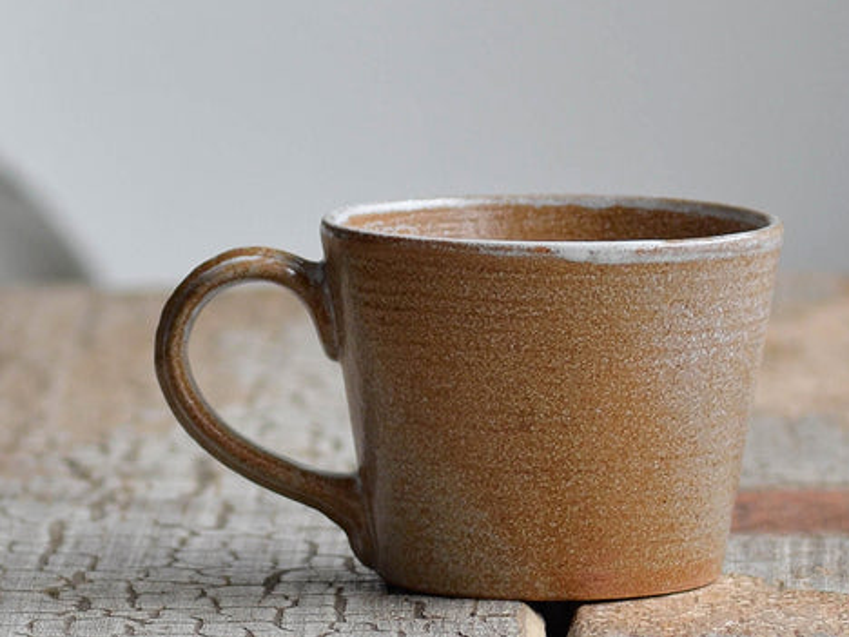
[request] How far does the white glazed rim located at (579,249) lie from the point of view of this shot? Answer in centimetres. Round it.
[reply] 45
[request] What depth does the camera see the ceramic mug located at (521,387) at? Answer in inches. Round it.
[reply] 18
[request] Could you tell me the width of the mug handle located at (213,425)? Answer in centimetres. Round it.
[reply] 3
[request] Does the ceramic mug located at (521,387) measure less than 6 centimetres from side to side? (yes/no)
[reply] No
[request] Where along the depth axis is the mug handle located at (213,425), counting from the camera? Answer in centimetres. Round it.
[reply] 49
